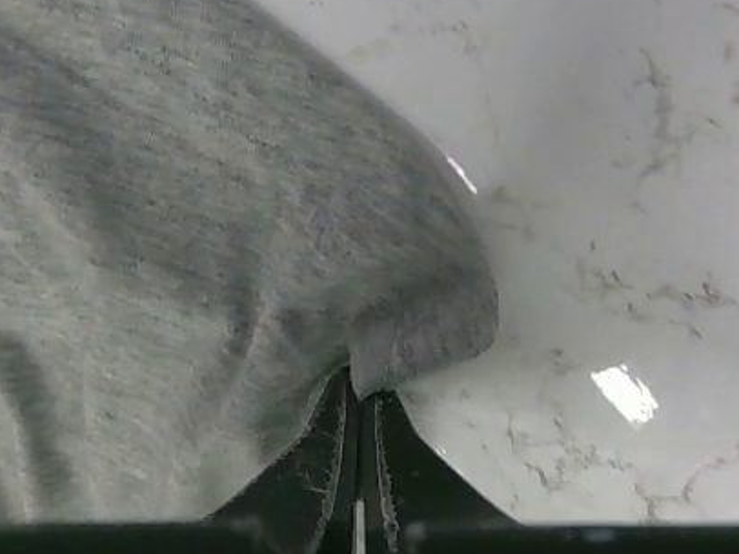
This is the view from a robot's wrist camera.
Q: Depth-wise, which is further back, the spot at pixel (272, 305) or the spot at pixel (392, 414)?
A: The spot at pixel (272, 305)
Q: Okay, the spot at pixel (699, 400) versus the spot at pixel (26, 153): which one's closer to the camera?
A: The spot at pixel (699, 400)
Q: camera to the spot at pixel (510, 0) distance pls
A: 11.2 cm
